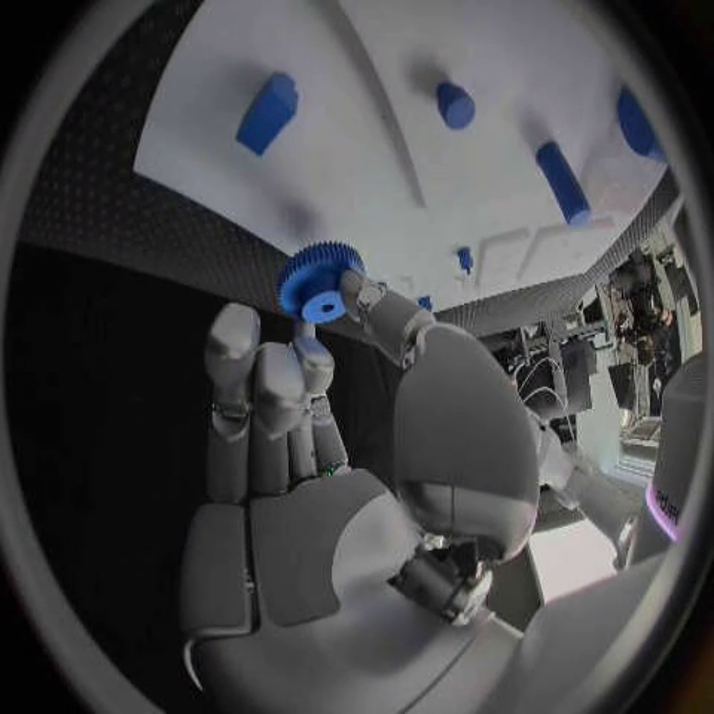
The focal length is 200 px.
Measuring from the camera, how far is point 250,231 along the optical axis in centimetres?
13.4

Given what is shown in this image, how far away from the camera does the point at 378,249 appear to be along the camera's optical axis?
17.3 cm

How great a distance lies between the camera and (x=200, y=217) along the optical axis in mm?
107

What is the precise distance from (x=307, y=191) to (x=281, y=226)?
0.114 feet

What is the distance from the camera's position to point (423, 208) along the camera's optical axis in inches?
5.05

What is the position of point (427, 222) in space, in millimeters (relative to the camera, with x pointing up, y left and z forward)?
(87, -62, 142)

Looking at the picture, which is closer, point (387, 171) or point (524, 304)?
point (387, 171)

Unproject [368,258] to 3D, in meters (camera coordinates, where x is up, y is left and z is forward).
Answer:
(0.076, -0.016, 0.184)

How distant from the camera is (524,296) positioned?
305 mm

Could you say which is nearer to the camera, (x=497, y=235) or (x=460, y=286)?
(x=497, y=235)

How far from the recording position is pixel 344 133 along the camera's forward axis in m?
0.077

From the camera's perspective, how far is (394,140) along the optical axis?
8.1cm

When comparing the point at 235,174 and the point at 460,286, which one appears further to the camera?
the point at 460,286

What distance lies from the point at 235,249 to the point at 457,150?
0.562 ft

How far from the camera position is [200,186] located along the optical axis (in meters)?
0.084

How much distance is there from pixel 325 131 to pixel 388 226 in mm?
84

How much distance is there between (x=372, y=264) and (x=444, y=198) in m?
0.095

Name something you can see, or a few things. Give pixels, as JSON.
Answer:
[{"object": "gear", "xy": [319, 280]}]
